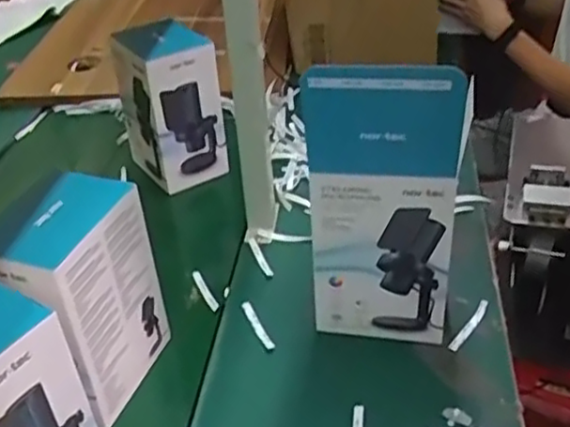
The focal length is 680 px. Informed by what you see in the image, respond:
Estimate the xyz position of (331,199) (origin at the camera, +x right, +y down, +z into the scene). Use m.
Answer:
(0.048, -0.015, 0.721)

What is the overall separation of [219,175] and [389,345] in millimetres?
458

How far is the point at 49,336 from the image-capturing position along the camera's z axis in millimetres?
569

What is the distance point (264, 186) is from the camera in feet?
3.182

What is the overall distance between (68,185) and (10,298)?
17.5 cm

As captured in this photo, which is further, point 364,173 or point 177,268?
point 177,268

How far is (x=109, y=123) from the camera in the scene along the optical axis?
139.1cm

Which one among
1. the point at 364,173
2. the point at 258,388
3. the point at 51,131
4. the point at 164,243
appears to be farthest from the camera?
the point at 51,131

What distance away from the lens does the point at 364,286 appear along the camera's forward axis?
78.5 centimetres

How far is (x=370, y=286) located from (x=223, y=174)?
0.441 m

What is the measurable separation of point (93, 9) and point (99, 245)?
1.258 metres

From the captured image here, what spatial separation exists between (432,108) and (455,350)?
1.090 ft

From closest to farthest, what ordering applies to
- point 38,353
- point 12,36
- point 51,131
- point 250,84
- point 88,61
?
1. point 38,353
2. point 250,84
3. point 51,131
4. point 88,61
5. point 12,36

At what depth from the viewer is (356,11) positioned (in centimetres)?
132.6

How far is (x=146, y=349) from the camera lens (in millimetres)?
797

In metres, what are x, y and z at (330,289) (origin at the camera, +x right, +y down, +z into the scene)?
(0.052, 0.088, 0.797)

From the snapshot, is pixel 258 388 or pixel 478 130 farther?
pixel 478 130

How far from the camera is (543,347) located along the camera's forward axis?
3.798ft

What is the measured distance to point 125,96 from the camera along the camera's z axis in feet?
3.625

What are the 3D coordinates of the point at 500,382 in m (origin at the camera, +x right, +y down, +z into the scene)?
(0.241, 0.189, 0.770)

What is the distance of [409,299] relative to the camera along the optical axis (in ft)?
2.571

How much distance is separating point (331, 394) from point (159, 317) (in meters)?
0.223

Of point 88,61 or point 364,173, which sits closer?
point 364,173
